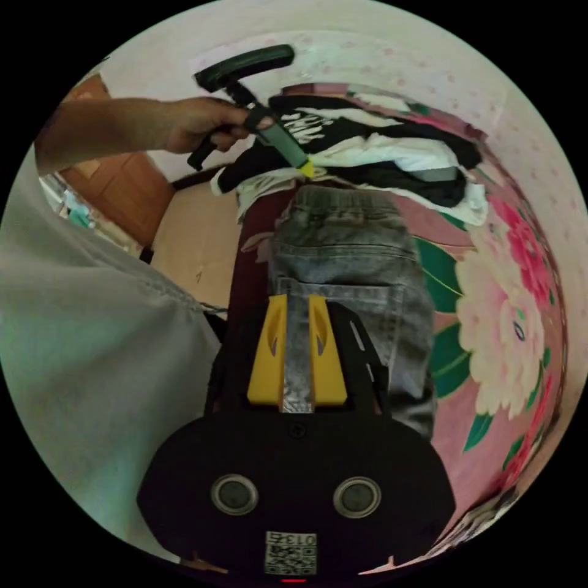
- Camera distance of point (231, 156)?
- Roughly 1.189 meters
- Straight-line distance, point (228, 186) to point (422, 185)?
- Roughly 0.452 meters
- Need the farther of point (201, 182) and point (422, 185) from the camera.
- Point (201, 182)
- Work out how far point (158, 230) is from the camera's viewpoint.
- Roughly 1.340 meters
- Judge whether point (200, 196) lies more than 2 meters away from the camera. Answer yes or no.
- No
